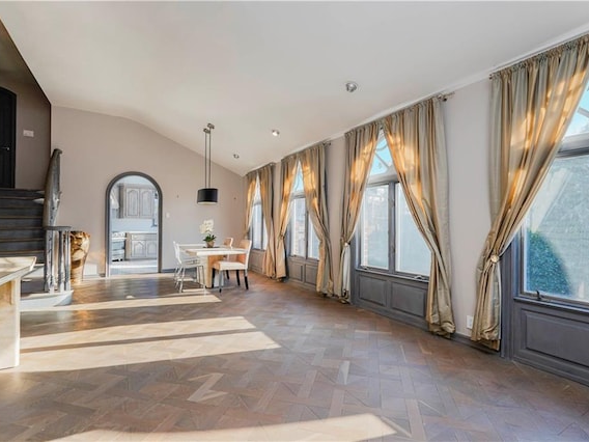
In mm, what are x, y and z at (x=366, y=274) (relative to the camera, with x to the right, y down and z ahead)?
(1056, 787, 4581)

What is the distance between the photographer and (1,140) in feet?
21.3

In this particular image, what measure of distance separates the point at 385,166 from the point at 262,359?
2.97 meters

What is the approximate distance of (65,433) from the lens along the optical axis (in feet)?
5.82

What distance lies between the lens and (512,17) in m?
2.48

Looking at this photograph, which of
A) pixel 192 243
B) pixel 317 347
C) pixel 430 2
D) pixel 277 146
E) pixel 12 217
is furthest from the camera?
pixel 192 243

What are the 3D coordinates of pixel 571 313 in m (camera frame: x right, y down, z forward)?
(2.22, 0.75, 2.53)

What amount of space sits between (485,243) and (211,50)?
12.3ft

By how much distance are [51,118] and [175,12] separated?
5.55m

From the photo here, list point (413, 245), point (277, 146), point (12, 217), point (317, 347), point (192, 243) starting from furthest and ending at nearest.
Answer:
point (192, 243) > point (277, 146) > point (12, 217) > point (413, 245) > point (317, 347)

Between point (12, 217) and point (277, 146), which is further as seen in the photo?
point (277, 146)

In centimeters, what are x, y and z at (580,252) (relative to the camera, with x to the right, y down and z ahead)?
(232, 26, 256)

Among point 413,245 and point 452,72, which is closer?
point 452,72

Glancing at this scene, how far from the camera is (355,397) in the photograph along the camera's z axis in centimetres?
220

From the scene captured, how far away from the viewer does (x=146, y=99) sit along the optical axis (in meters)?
6.06

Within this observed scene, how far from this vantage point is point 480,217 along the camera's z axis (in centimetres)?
317

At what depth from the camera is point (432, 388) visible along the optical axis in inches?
92.1

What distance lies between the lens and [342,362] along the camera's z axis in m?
2.77

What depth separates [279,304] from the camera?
4.81 m

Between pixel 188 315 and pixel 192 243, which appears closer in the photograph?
pixel 188 315

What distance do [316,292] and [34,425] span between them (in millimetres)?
4239

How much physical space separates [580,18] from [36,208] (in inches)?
289

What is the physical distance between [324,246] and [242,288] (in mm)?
1837
